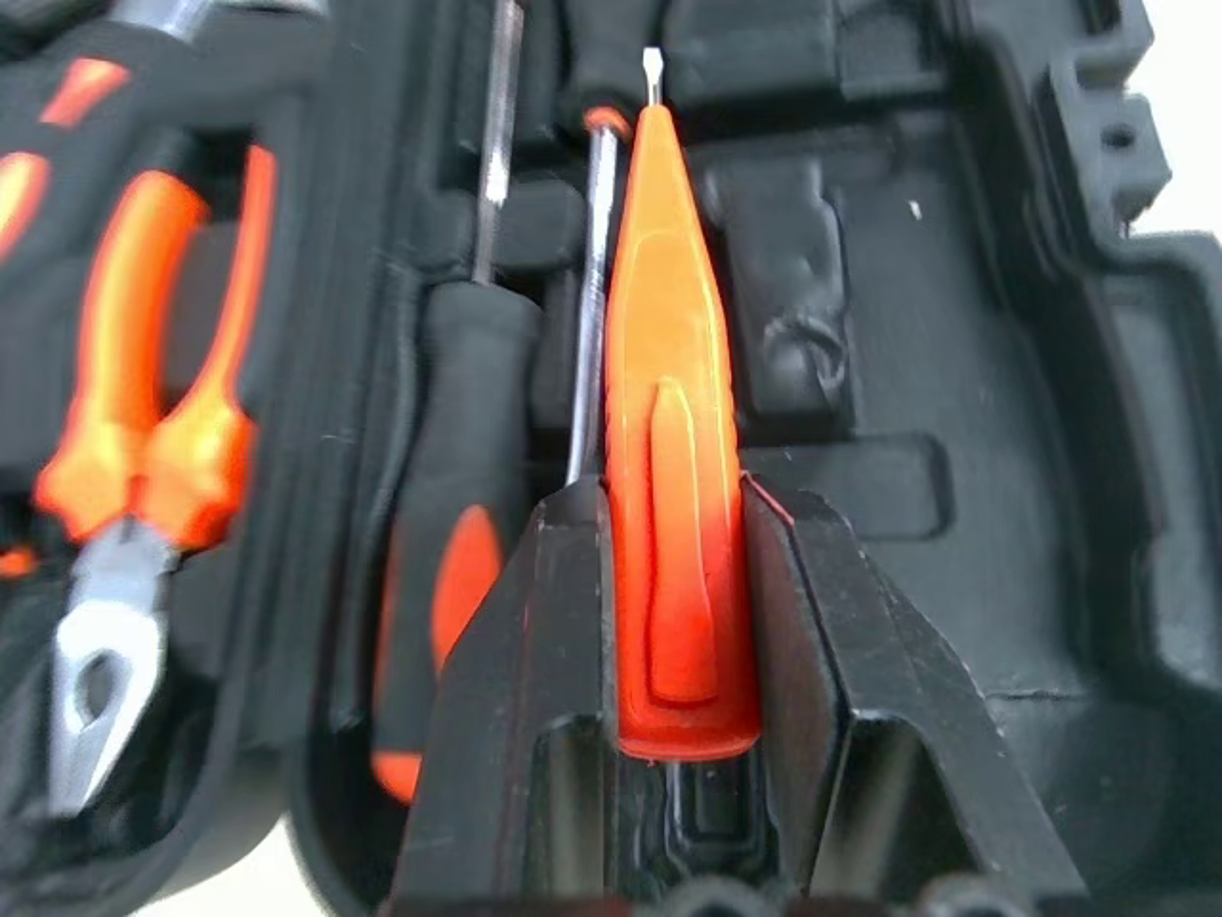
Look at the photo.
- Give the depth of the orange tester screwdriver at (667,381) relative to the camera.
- 9.8 cm
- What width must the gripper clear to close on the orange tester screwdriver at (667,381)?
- 1.6 cm
